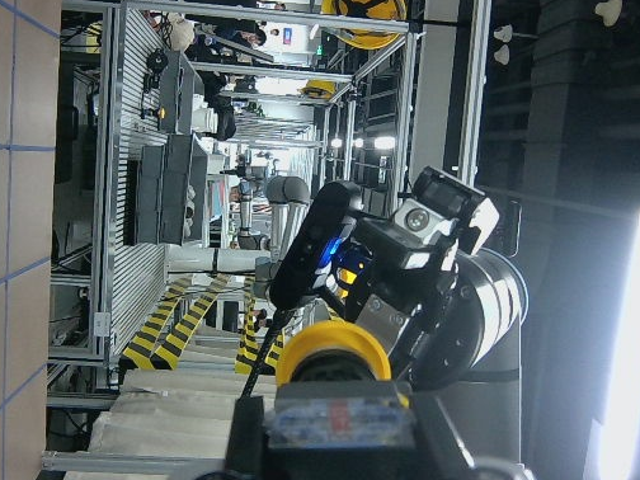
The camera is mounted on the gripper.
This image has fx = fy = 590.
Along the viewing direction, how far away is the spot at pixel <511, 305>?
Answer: Roughly 42.5 centimeters.
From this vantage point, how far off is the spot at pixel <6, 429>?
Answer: Around 111.6 centimeters.
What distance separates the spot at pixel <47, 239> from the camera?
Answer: Looks like 125.3 centimeters.
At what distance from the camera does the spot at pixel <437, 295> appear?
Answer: About 25.0 centimeters from the camera.
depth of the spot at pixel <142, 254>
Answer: Estimated at 245.0 centimeters.
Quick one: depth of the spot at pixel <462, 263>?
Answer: That's 33.1 centimeters.
